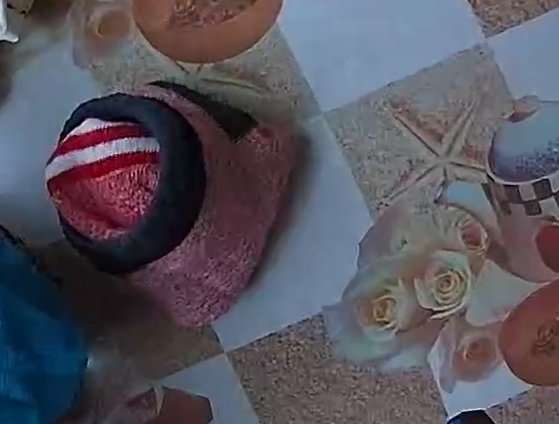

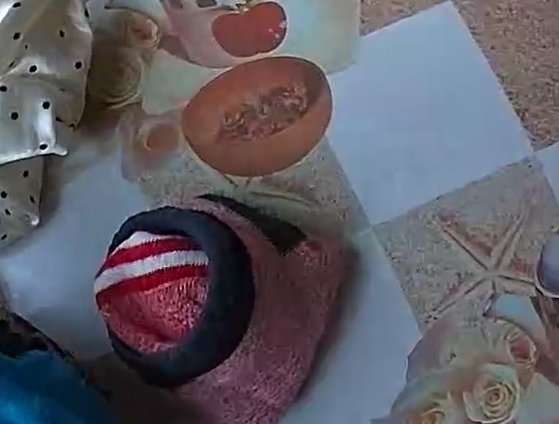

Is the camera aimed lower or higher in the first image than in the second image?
lower

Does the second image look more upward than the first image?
yes

